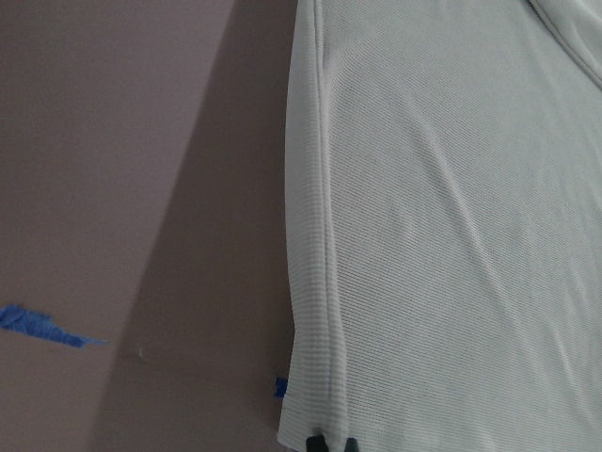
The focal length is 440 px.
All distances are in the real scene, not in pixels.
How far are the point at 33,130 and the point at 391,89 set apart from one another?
20.9 centimetres

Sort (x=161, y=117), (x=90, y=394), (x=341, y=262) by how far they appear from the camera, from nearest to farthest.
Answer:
(x=90, y=394) → (x=161, y=117) → (x=341, y=262)

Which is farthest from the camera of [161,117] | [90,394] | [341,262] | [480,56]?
[480,56]

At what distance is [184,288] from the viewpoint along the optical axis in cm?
22.1

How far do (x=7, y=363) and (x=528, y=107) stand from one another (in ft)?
1.253

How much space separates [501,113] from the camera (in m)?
0.336

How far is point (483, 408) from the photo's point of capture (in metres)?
0.306

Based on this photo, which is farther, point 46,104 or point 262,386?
point 262,386

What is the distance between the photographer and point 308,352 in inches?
6.69

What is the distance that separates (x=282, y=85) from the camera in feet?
0.833

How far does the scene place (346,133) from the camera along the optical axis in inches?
10.65

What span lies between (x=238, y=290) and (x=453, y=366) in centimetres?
16.3

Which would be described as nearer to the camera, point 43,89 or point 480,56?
point 43,89

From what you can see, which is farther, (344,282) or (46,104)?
(344,282)

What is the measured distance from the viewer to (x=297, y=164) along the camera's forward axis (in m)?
0.204

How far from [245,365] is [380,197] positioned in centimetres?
13.2

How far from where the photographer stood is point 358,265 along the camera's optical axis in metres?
0.268

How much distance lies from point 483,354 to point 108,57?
0.298 meters

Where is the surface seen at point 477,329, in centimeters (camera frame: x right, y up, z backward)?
(12.4, -7.1, -30.9)

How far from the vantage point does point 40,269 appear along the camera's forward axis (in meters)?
0.194

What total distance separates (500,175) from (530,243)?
60 mm

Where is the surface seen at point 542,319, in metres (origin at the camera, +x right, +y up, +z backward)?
(0.188, -0.071, -0.341)

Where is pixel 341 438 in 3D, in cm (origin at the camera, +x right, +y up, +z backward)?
(1.4, -7.5, -15.7)
